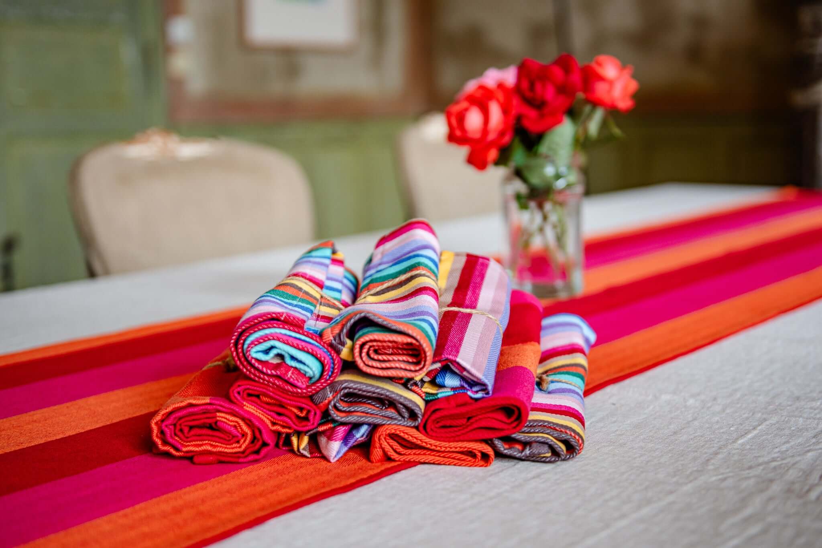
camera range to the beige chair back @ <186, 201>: 2.15 m
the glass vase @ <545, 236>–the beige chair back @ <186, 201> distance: 0.81 m
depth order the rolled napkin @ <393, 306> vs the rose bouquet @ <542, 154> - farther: the rose bouquet
